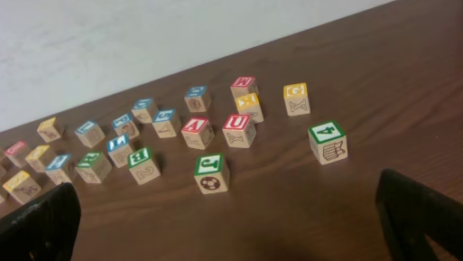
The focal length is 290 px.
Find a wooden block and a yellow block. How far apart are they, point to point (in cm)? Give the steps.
Wooden block: pixel (198, 133), depth ≈ 37.7 cm
Yellow block: pixel (245, 101), depth ≈ 40.2 cm
Offset in the image plane ≈ 7.5 cm
Depth offset = 40.2 - 37.7 = 2.5 cm
Straight-line distance = sqrt(offset in the image plane^2 + depth offset^2) = sqrt(7.5^2 + 2.5^2) = 7.9 cm
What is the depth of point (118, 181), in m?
0.39
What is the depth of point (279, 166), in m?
0.33
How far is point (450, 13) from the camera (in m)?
0.49
